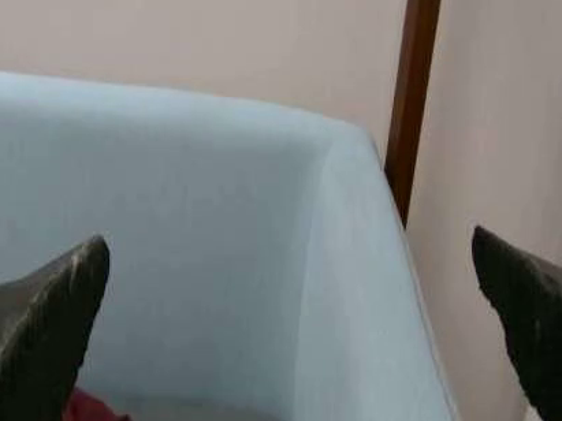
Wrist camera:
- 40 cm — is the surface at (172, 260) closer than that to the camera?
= No.
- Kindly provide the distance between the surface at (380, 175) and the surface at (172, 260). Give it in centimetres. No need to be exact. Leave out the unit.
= 34
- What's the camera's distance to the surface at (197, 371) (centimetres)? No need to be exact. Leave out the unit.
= 74
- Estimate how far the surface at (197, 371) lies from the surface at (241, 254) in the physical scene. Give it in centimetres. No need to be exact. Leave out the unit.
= 17
